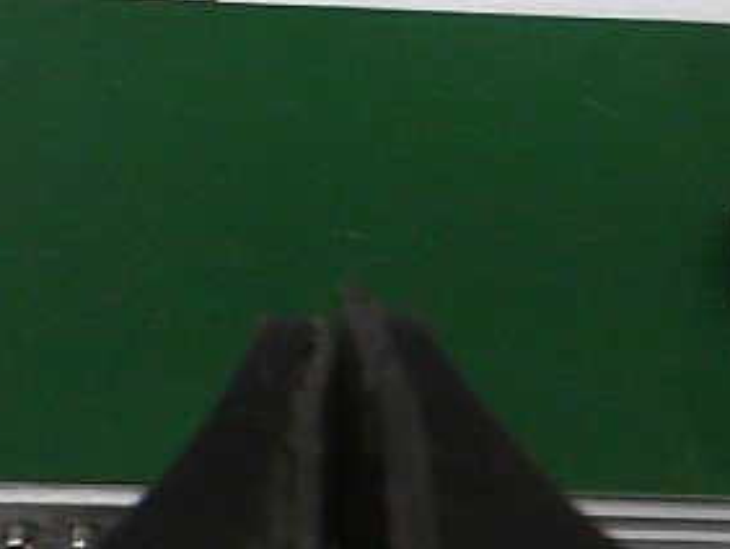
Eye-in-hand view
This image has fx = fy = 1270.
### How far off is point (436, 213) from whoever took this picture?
33.2 centimetres

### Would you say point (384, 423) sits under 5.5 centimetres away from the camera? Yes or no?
no

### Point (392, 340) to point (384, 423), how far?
1.4 centimetres

